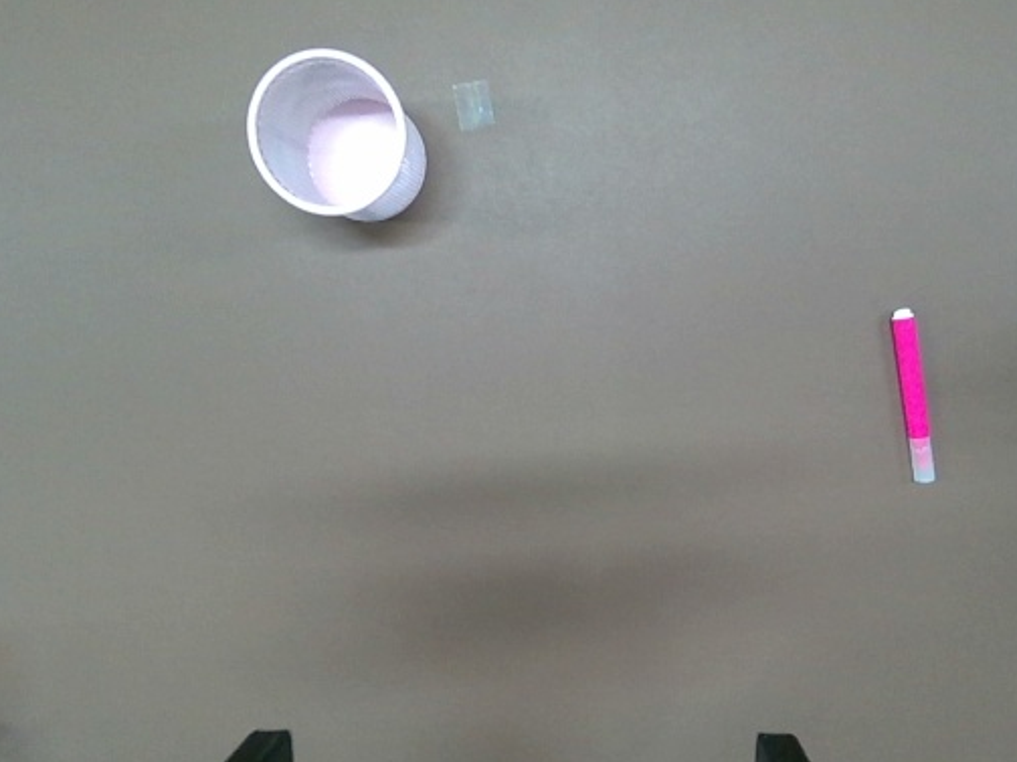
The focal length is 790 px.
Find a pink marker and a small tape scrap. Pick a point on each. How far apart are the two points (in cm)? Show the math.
Pink marker: pixel (904, 324), depth ~ 56.4 cm
Small tape scrap: pixel (474, 102), depth ~ 53.1 cm
Offset in the image plane ~ 34.0 cm
Depth offset = 56.4 - 53.1 = 3.3 cm
Straight-line distance = sqrt(offset in the image plane**2 + depth offset**2) = sqrt(34.0**2 + 3.3**2) = 34.2 cm
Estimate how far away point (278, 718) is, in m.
0.625
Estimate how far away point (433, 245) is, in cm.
55.1
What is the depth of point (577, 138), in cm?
53.8
